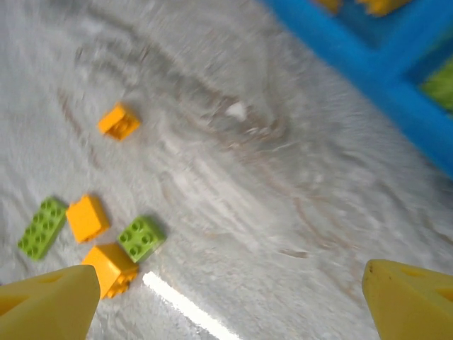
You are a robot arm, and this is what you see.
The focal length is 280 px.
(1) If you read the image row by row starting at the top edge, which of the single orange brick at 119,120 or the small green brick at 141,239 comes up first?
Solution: The single orange brick.
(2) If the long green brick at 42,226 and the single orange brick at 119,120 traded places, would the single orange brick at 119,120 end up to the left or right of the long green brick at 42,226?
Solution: Left.
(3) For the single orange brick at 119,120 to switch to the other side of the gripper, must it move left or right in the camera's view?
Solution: Right.
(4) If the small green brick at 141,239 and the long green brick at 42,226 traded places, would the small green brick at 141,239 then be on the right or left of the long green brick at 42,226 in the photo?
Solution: Left.
